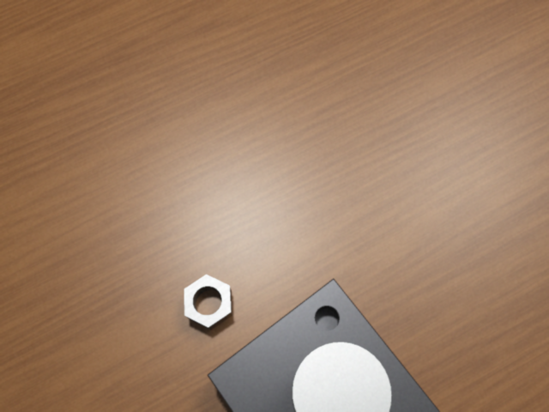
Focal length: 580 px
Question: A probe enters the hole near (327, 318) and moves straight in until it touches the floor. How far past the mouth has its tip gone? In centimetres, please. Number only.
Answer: 0.9

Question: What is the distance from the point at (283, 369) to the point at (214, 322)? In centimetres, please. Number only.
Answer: 3.7

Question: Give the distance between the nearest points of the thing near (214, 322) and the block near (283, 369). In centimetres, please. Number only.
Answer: 1.6

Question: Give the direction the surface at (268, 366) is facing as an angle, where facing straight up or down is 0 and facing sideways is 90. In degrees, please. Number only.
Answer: 0

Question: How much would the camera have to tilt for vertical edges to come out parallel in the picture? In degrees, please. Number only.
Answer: 71

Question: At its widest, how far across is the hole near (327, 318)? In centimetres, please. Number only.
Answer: 1.0

